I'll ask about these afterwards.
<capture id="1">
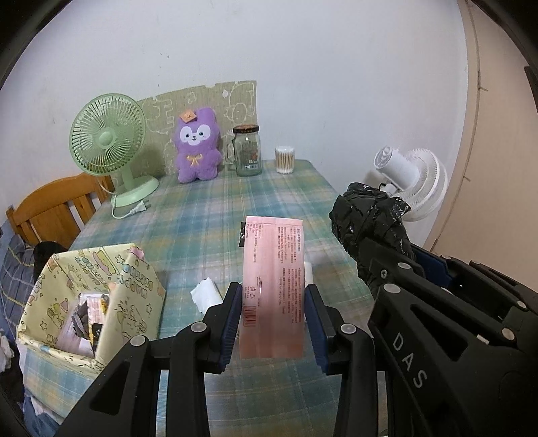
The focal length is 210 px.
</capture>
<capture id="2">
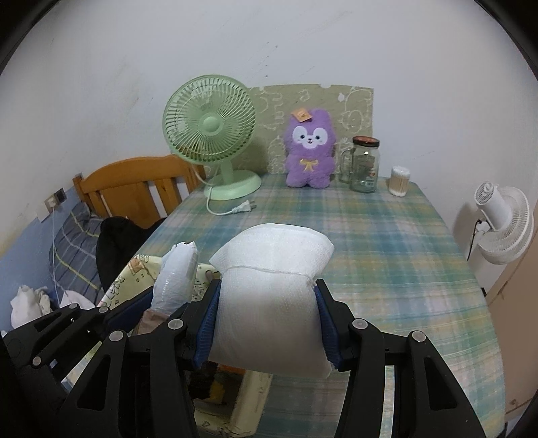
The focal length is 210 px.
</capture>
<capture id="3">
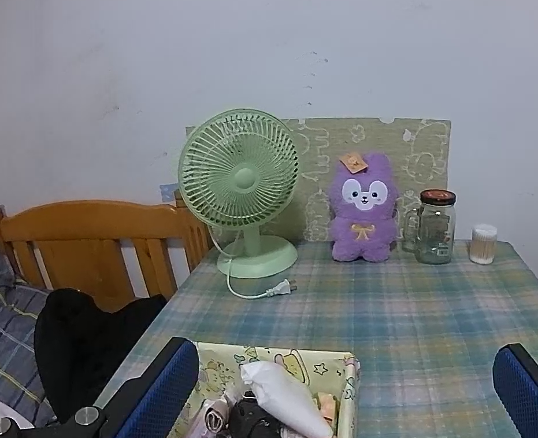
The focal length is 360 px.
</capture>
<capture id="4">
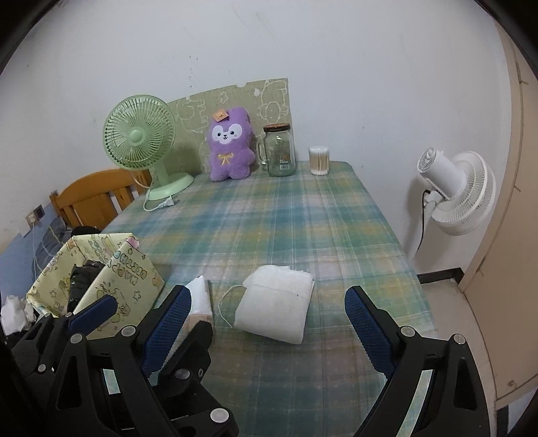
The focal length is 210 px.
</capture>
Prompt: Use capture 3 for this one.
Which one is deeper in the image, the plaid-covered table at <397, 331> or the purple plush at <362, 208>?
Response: the purple plush

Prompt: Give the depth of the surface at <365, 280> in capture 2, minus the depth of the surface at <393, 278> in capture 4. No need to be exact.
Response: 2 inches

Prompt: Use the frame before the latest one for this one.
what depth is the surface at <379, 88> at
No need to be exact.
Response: 27 inches

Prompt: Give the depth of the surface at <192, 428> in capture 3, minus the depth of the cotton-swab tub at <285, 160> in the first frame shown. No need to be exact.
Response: -8 inches

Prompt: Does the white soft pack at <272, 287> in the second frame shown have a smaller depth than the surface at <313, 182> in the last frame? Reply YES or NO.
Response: YES

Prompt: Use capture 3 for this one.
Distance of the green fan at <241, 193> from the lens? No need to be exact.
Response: 24 inches

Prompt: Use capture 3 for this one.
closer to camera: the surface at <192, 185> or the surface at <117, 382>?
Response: the surface at <117, 382>

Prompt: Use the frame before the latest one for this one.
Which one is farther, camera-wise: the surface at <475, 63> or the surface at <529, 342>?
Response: the surface at <475, 63>

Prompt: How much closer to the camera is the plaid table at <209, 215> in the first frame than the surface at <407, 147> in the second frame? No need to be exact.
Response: 3 inches

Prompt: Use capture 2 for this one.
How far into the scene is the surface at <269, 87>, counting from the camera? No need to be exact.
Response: 19 inches

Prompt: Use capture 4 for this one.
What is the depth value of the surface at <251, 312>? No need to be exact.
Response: 8 inches

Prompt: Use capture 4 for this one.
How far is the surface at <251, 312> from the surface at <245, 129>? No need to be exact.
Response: 20 inches

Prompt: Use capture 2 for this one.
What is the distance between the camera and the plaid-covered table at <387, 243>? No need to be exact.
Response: 14 inches

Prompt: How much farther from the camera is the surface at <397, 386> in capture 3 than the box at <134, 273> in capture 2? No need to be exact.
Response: 6 inches

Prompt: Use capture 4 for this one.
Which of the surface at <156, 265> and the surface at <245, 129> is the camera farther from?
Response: the surface at <245, 129>

